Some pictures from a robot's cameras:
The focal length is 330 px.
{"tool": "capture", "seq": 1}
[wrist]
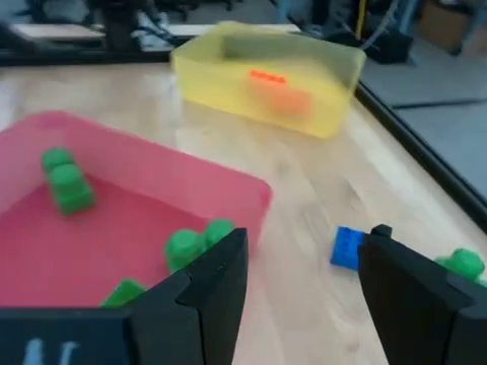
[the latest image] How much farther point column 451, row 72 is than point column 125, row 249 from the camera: 251 centimetres.
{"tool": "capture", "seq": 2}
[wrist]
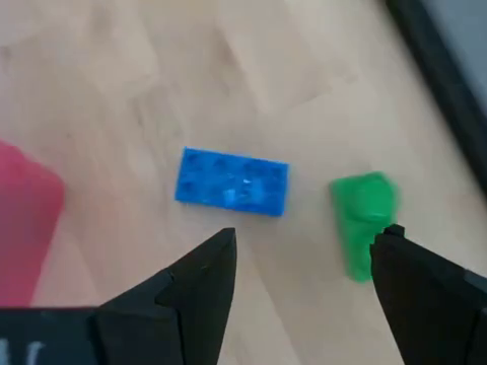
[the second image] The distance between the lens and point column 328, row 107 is 22 centimetres.
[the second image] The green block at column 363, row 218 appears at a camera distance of 18 centimetres.
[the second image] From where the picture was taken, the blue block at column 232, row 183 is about 19 centimetres away.
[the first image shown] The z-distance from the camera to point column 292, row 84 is 56 centimetres.
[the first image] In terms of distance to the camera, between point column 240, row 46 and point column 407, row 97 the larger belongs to point column 407, row 97.
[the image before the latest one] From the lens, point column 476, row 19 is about 283 centimetres away.
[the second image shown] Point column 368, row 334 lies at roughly 20 centimetres from the camera.
